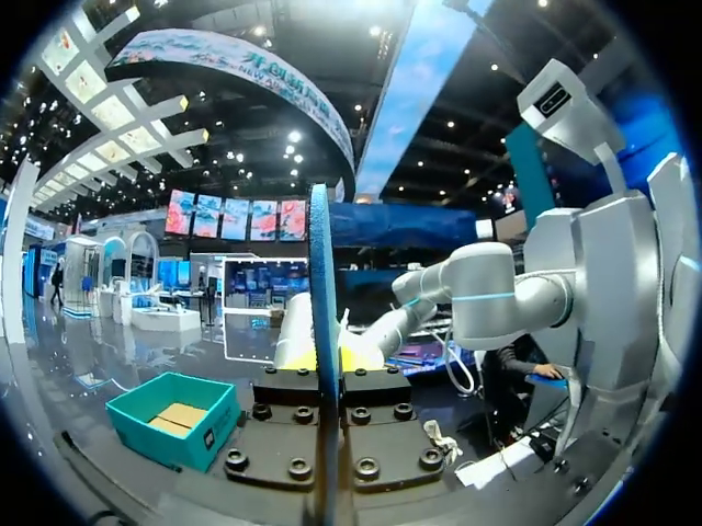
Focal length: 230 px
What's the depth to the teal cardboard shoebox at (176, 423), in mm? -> The depth of the teal cardboard shoebox at (176, 423) is 474 millimetres.
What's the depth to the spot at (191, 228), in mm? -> The depth of the spot at (191, 228) is 5906 millimetres.
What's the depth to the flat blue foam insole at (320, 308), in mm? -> The depth of the flat blue foam insole at (320, 308) is 85 millimetres.
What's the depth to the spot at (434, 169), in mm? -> The depth of the spot at (434, 169) is 5953 millimetres.
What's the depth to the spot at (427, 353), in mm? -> The depth of the spot at (427, 353) is 2451 millimetres.
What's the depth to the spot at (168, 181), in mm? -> The depth of the spot at (168, 181) is 5568 millimetres.
